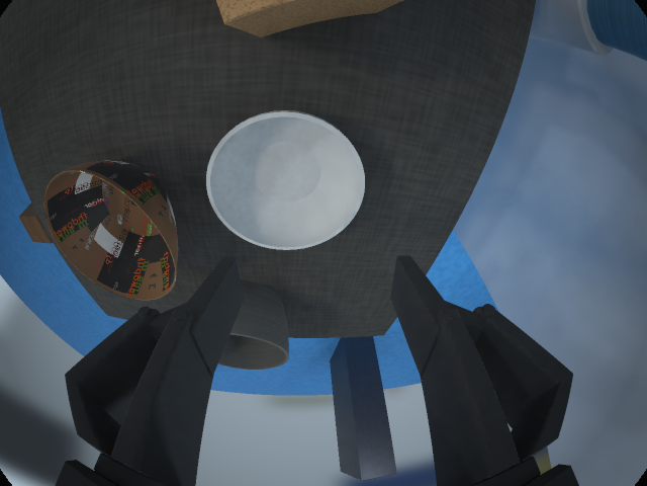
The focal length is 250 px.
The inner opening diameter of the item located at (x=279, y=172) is 104 millimeters.
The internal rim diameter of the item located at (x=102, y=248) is 138 millimeters.
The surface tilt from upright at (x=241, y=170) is 63 deg.
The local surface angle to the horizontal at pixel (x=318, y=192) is 23 deg.
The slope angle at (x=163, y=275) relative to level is 70 deg.
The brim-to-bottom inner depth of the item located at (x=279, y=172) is 28 millimeters.
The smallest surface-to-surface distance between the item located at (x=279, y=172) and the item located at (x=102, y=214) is 34 millimeters.
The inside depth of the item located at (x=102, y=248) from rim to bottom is 61 millimeters.
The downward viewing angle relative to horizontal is 46 deg.
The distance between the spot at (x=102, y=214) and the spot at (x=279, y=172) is 192 millimeters.
